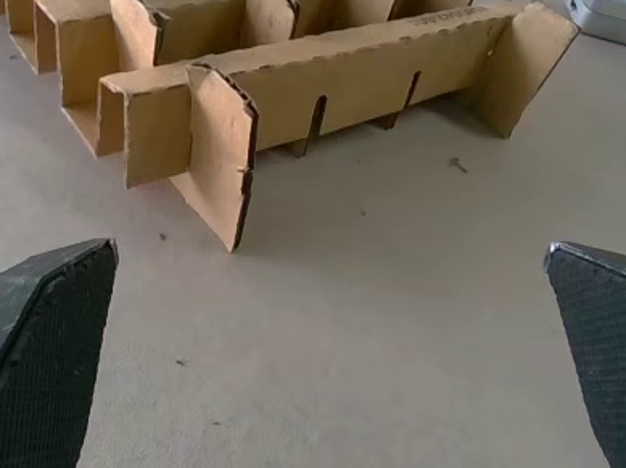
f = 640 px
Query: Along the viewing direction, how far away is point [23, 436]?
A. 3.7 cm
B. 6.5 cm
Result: B.
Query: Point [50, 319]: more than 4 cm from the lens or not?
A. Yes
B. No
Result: A.
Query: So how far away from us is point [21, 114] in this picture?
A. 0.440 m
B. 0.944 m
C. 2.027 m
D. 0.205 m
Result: D.
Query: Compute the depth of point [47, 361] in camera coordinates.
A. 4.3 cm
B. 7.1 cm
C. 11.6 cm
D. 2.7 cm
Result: B.
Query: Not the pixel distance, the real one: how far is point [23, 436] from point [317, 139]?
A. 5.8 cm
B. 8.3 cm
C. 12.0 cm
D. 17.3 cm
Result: D.
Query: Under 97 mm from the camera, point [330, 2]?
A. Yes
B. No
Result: B.
